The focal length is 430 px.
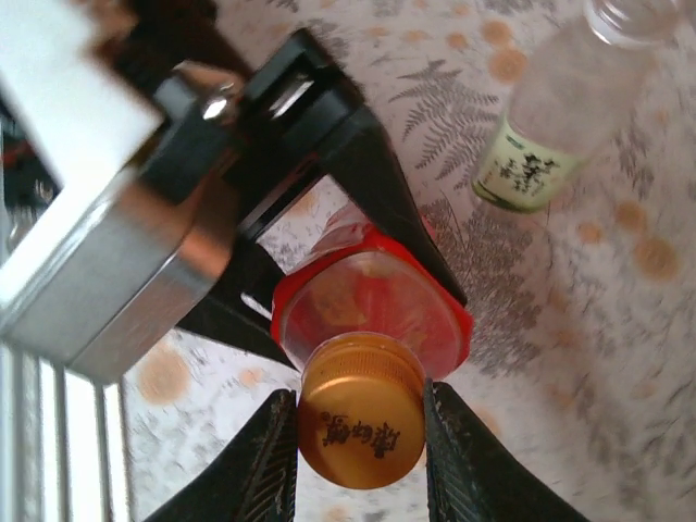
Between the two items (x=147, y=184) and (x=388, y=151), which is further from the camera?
(x=388, y=151)

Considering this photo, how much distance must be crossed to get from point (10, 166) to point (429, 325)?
1.330 feet

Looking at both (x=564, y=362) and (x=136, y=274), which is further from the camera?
(x=564, y=362)

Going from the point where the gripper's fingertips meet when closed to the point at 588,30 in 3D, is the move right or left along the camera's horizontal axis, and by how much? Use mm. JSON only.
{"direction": "right", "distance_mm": 106}

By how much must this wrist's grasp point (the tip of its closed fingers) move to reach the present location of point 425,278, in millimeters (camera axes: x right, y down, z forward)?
(22, -28, 36)

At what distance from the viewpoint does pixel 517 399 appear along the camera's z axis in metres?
0.316

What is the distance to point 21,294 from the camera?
7.2cm

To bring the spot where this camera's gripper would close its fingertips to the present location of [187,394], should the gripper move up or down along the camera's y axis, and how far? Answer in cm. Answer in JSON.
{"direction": "down", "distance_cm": 6.7}

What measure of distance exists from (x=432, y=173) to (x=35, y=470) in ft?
1.263

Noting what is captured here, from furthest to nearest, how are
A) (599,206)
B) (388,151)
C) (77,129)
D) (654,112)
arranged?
(654,112) → (599,206) → (388,151) → (77,129)

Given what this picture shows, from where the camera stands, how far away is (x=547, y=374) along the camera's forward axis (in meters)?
0.321

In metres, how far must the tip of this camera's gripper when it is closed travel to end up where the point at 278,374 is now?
0.242

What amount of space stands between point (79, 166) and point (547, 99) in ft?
0.738

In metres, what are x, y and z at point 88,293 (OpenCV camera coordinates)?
(-0.045, 0.005, 0.072)

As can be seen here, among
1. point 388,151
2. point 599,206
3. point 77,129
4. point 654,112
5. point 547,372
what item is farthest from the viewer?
point 654,112

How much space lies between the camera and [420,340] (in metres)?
0.128

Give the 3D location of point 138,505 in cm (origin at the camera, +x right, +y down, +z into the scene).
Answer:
(-15.2, 17.3, 30.2)

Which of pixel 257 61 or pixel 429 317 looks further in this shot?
pixel 257 61

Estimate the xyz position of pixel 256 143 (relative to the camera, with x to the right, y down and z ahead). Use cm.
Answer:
(-2.7, -3.6, 12.3)

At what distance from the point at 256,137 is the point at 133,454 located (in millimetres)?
292

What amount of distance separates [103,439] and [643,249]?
451 mm

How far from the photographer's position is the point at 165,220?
7.1 centimetres

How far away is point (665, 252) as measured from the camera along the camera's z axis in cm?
34.5

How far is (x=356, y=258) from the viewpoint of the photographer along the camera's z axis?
12.8cm

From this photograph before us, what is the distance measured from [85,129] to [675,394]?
397 mm

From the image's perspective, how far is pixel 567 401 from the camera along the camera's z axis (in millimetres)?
315

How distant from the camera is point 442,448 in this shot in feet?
0.246
